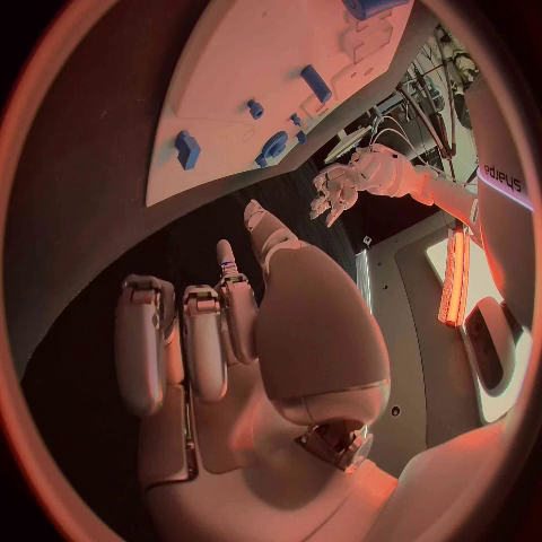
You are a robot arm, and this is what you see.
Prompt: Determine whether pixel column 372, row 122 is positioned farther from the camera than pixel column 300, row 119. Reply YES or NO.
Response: YES

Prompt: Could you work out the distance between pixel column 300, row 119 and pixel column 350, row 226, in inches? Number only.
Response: 124.8

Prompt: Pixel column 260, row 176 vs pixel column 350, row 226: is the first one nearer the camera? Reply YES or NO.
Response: YES

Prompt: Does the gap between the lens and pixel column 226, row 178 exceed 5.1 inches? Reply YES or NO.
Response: YES

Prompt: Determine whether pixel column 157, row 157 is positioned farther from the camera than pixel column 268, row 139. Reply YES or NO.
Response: NO

